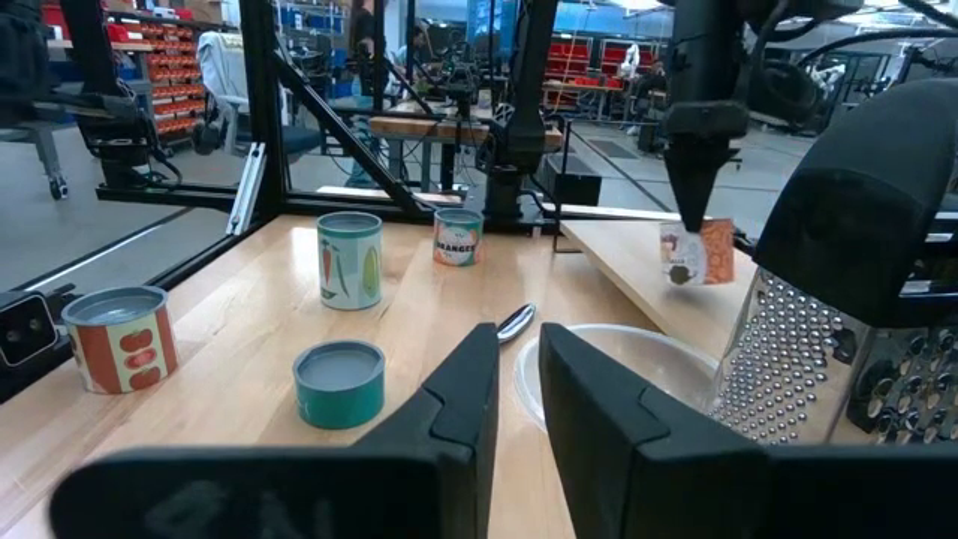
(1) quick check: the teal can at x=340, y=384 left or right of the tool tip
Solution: left
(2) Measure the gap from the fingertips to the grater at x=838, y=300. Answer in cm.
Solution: 12.2 cm
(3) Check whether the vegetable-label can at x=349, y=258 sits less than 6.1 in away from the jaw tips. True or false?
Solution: false
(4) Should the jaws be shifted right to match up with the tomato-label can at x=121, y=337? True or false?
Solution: false
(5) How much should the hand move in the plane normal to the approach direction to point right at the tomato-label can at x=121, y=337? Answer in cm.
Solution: left: 26.2 cm, then down: 11.0 cm
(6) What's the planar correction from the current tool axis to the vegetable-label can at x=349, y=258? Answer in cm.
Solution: left: 13.5 cm, then down: 10.1 cm
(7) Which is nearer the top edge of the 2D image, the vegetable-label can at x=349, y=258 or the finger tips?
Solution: the vegetable-label can at x=349, y=258
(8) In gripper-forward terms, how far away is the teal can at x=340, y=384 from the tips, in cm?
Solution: 19.7 cm
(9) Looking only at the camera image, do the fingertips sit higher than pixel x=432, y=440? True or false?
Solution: true
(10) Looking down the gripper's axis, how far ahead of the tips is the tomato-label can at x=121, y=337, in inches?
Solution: 8.1 in
